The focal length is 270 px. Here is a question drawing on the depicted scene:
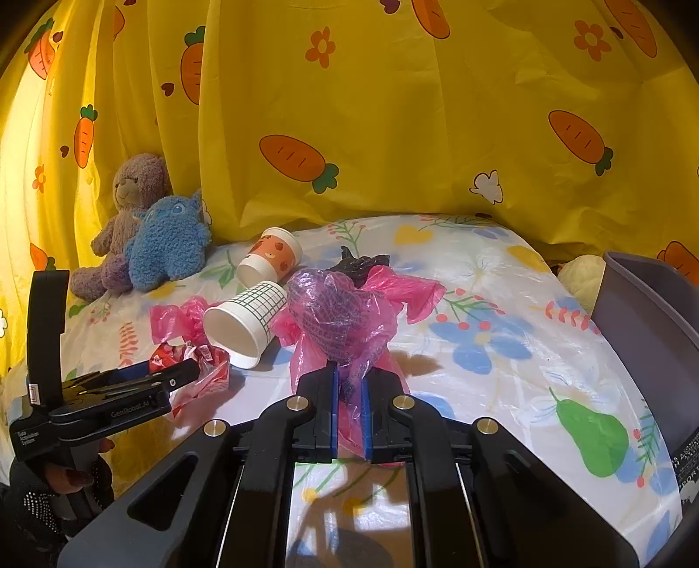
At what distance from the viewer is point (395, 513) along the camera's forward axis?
0.118 metres

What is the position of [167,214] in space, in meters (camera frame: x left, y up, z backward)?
(0.356, 0.141, -0.434)

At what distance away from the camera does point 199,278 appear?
1.374 ft

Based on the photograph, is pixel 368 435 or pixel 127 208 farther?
pixel 127 208

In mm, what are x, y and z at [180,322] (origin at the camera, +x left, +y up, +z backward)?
(163, -36, -226)

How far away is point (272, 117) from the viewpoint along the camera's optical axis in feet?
1.387

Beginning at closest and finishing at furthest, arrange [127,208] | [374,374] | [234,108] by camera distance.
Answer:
[374,374], [234,108], [127,208]

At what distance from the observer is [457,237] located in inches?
14.98

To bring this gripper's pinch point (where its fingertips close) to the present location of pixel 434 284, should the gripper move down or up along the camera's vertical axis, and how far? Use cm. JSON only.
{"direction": "up", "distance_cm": 3.8}

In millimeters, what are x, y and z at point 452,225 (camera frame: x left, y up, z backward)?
(-175, 101, -417)

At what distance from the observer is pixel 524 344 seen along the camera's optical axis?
0.697 ft

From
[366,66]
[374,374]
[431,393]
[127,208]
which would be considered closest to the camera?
[374,374]

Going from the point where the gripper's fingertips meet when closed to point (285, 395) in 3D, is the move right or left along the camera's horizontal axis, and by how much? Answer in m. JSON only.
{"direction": "left", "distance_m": 0.053}

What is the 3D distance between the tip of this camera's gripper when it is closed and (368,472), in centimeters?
8.8

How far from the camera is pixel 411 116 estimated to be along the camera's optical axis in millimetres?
330

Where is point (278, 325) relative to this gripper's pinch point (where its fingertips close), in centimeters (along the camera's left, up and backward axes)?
(3.7, 1.6, -0.9)

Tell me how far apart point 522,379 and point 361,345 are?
16.8 cm

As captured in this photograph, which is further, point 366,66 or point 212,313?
point 366,66

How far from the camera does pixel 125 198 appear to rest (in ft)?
1.510

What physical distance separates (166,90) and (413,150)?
0.499 metres

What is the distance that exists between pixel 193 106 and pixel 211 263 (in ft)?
1.093

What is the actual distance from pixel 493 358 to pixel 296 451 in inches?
8.07

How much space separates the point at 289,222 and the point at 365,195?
0.510 ft

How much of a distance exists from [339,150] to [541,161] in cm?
38.1

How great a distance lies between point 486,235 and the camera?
37.8 centimetres

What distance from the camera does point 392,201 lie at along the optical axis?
46.0cm

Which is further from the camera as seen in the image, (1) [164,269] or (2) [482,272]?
(1) [164,269]
